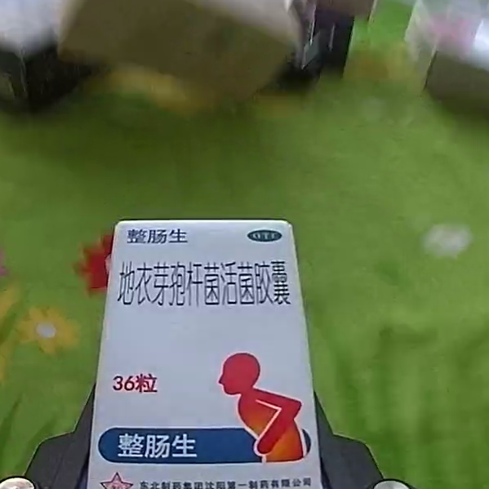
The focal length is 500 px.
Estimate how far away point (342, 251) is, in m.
0.183
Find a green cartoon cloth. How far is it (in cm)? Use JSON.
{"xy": [373, 272], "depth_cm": 17.8}
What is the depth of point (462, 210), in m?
0.205
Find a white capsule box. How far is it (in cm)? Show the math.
Location: (205, 370)
Opposite edges: (97, 376), (312, 374)
Size in pixels = √((312 − 97)² + (376 − 374)²) = 215 px
Real size ≈ 4.1 cm
Depth = focal length × real size ÷ size in pixels = 500 × 4.1 ÷ 215 = 9.5 cm
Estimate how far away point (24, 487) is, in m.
0.077
